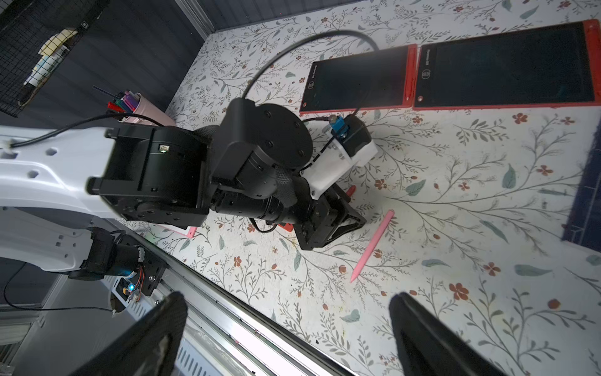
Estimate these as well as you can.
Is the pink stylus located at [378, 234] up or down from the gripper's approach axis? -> down
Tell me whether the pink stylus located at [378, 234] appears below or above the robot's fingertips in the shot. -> above
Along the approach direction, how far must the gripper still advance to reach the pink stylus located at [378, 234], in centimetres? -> 19.4
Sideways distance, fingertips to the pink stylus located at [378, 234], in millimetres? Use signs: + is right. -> 131
